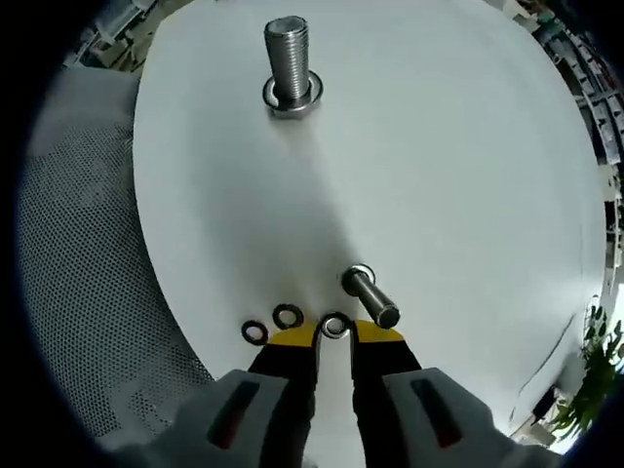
- the spot at (254, 147) depth value: 4.6 inches
- true distance the spot at (317, 91) to the spot at (261, 167): 2.3 inches
- viewer distance to the spot at (243, 70): 4.5 inches
- sensor-to-spot at (166, 239) distance: 4.5 inches
